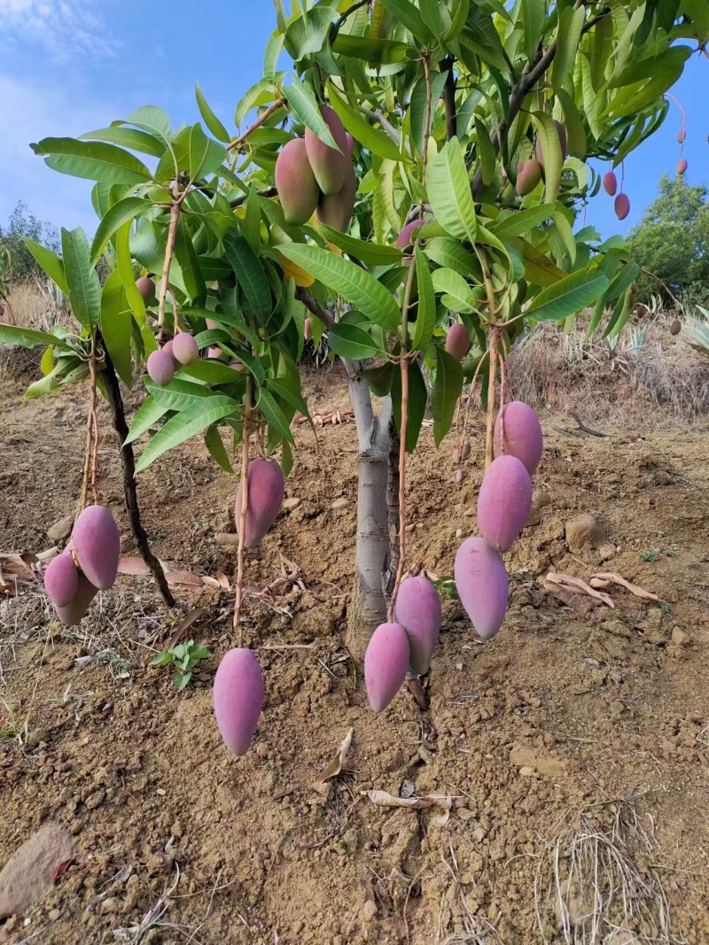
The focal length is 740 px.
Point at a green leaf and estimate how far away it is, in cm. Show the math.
Pixel: (347, 282)
Endpoints: (286, 243), (399, 319)
Size in pixels = sqrt((399 - 286)^2 + (319 - 243)^2) = 136 px
Physical size: about 16.2 cm
Distance = focal length * physical size / size in pixels = 740 * 16.2 / 136 = 88.1 cm
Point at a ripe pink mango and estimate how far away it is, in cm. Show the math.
Pixel: (238, 699)
Endpoints: (237, 754), (240, 647)
Size in pixels = sqrt((240 - 237)^2 + (754 - 647)^2) = 107 px
Physical size: about 12.3 cm
Distance = focal length * physical size / size in pixels = 740 * 12.3 / 107 = 85.1 cm
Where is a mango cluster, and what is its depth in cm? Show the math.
Pixel: (499, 518)
Endpoints: (479, 635), (524, 405)
Size in pixels = sqrt((524 - 479)^2 + (635 - 405)^2) = 234 px
Physical size: about 24.6 cm
Distance = focal length * physical size / size in pixels = 740 * 24.6 / 234 = 77.8 cm
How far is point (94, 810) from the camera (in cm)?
119.6
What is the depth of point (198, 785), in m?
1.243
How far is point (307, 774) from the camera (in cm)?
126.9
